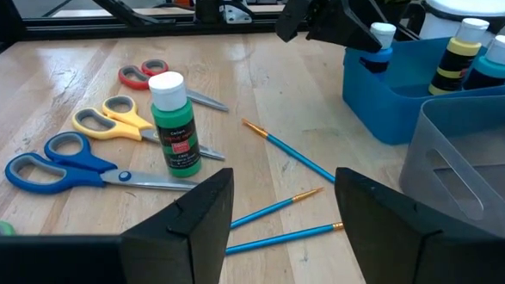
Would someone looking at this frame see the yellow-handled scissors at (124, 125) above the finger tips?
Yes.

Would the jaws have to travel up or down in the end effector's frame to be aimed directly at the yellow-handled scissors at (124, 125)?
In the gripper's frame, pointing straight at the yellow-handled scissors at (124, 125) requires the gripper to move down.

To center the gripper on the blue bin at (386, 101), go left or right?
Right, as far as I can tell.

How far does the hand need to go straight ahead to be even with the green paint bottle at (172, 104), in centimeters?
Around 11.6 cm forward.

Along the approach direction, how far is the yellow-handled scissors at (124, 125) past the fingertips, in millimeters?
About 201 mm along the axis.

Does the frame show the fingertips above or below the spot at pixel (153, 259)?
In the frame, the fingertips are above the spot at pixel (153, 259).

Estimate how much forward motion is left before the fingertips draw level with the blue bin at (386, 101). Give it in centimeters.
The blue bin at (386, 101): 17.8 cm.

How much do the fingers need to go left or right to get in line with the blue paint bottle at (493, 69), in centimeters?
From here, 23.8 cm to the right.

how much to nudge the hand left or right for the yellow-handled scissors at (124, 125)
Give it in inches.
For the yellow-handled scissors at (124, 125): 6.4 in to the left.

